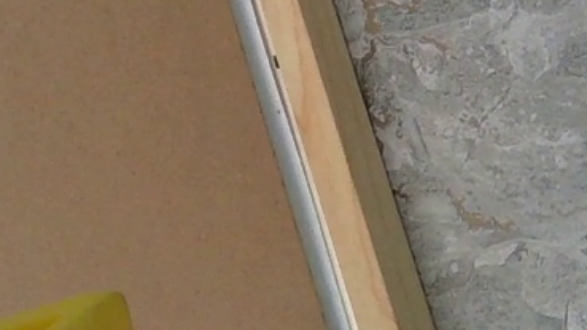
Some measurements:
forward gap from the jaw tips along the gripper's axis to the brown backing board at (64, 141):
4.5in
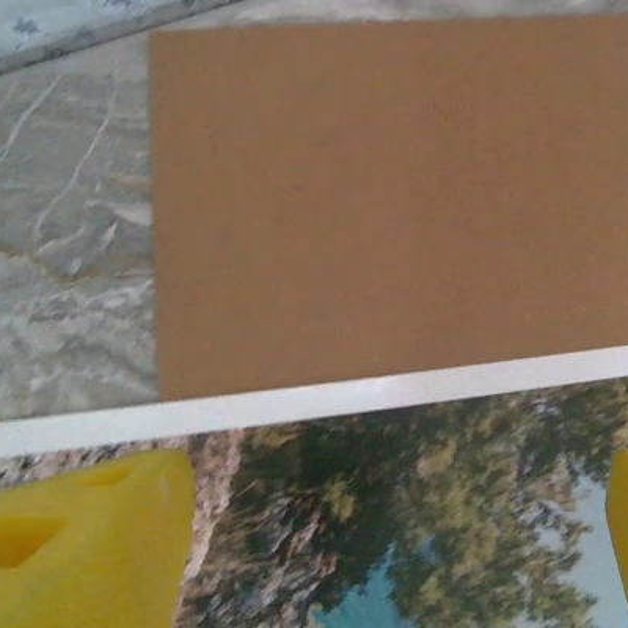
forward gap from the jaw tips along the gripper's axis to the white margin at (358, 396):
7.3in
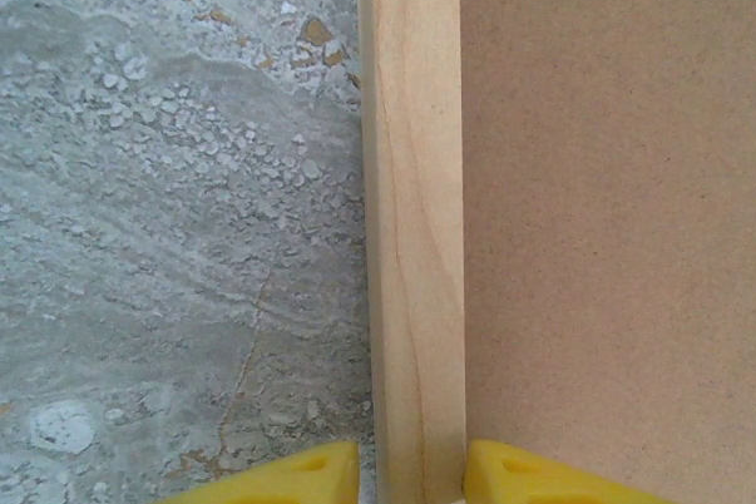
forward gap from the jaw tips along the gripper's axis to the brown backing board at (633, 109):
1.5in
